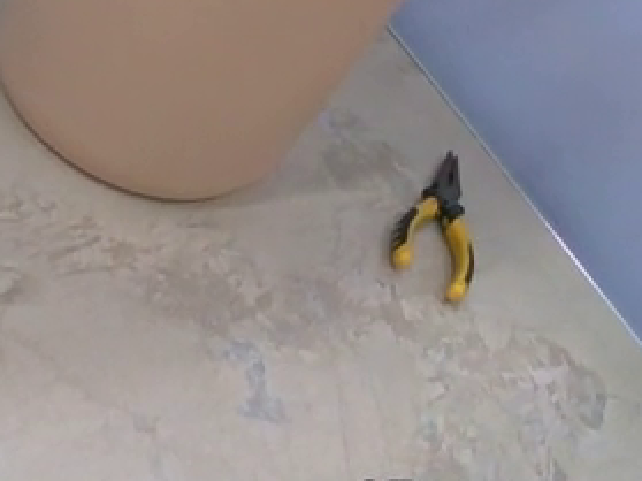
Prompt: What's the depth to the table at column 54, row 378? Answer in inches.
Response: In camera coordinates, the table at column 54, row 378 has a depth of 19 in.

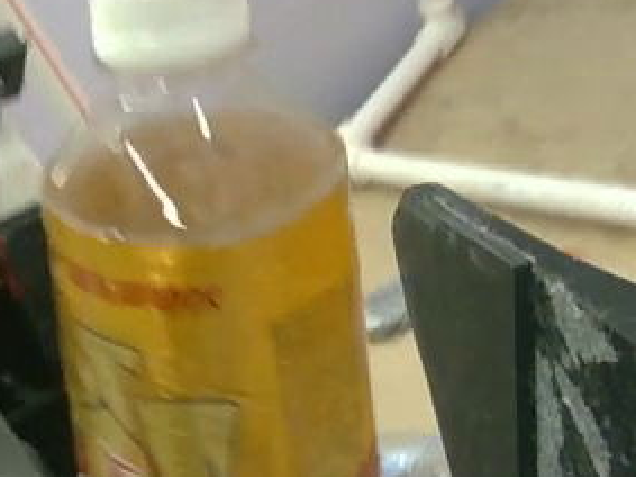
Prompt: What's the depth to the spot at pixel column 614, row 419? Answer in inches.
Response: In camera coordinates, the spot at pixel column 614, row 419 has a depth of 3 in.

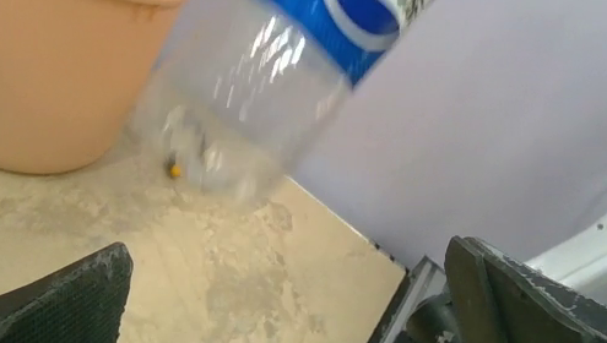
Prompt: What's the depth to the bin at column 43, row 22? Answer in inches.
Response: In camera coordinates, the bin at column 43, row 22 has a depth of 18 in.

